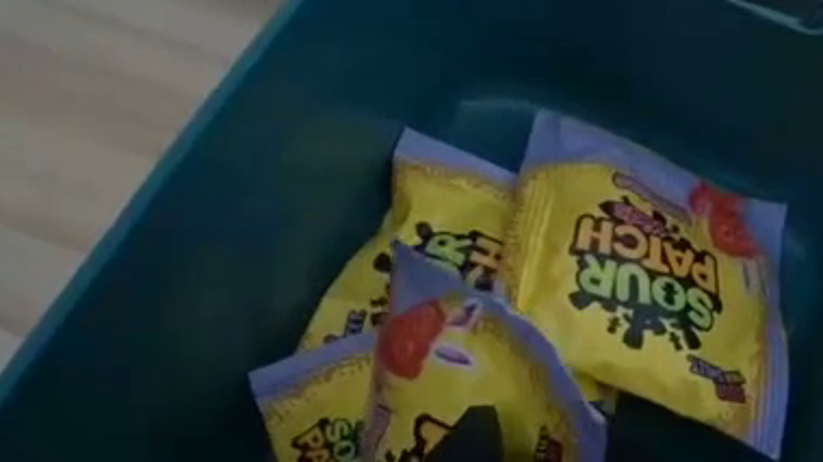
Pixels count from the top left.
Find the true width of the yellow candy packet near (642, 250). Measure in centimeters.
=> 7.4
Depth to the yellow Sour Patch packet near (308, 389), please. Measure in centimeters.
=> 16.3
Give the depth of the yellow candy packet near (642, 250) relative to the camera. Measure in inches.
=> 6.7
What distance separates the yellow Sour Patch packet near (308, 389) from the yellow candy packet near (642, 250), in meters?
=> 0.085
